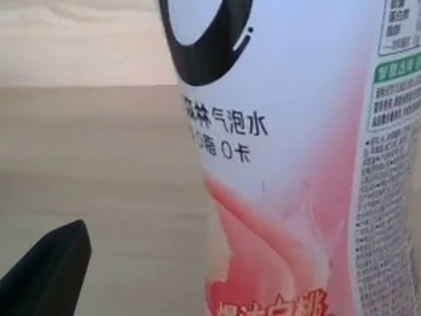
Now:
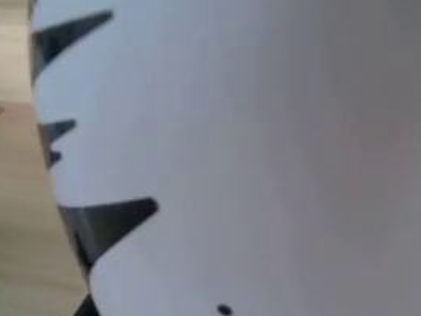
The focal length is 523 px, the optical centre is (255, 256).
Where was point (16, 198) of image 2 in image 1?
[11, 155]
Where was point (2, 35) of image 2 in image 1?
out of view
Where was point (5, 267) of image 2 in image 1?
[0, 203]
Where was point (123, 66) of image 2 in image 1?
out of view
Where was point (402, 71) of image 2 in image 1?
out of view
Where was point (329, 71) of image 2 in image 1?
out of view
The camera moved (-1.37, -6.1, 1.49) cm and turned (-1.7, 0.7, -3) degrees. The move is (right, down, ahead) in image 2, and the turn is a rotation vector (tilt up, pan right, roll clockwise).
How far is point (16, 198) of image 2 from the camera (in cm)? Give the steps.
In image 1: (11, 155)
Lens distortion: small
Without the rotation = (11, 155) rotated by (1.7, -0.7, 3) degrees = (8, 125)
Shift in y = 125 − 198 = -73 px
Pixels from centre = 125 − 256 = -131 px
Depth = (focal length × move down − pixels from centre × move ahead) ÷ shift = (523 × (-6.1) − (-131) × 1.49) ÷ (-73) = (-3190.3 − (-195.19)) ÷ (-73) = -2995.11 ÷ (-73) = 41.0 cm
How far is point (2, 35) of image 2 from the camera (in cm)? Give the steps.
In image 1: out of view, so can't triangulate
Depth by eye ≈ 56.7 cm
